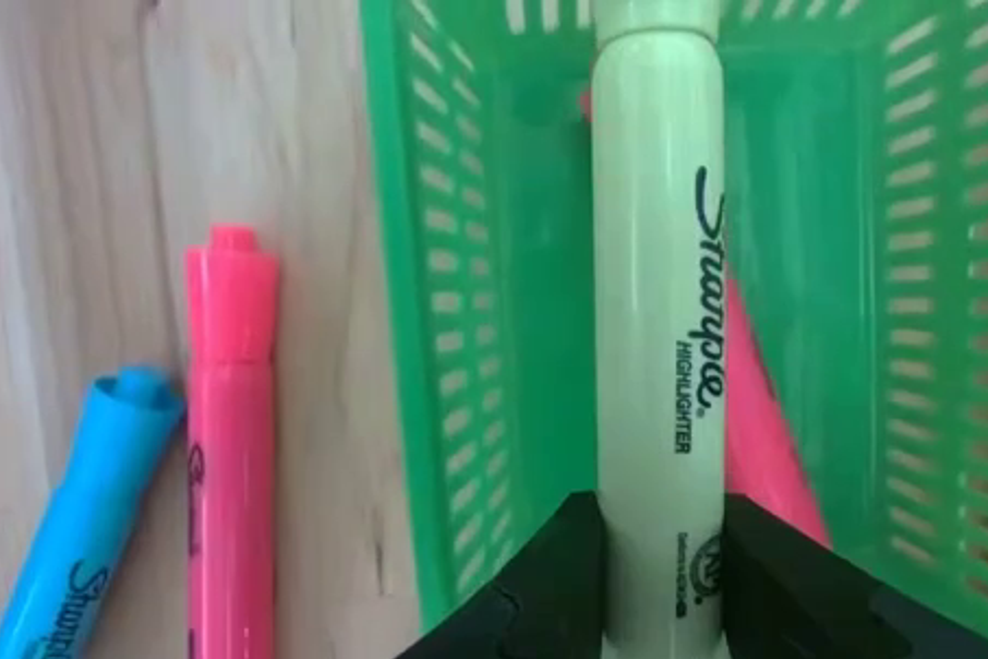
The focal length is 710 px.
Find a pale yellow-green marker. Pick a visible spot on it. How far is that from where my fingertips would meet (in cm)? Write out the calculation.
Where the fingertips would meet: pixel (660, 517), depth: about 10.9 cm
Pale yellow-green marker: pixel (659, 86), depth: about 8.5 cm
Ahead = object depth - fingertip depth = 8.5 - 10.9 = -2.4 cm
Right of the fingertips: about -0.2 cm
Down from the fingertips: about -5.6 cm
Total distance = sqrt(ahead^2 + right^2 + down^2) = sqrt((-2.4)^2 + (-0.2)^2 + (-5.6)^2) = 6.1 cm
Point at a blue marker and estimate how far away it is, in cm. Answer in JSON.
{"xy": [131, 415], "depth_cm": 14.9}
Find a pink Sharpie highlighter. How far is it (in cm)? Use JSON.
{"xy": [232, 271], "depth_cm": 14.7}
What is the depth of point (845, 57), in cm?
15.9
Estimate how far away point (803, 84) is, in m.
0.16
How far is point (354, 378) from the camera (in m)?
0.17
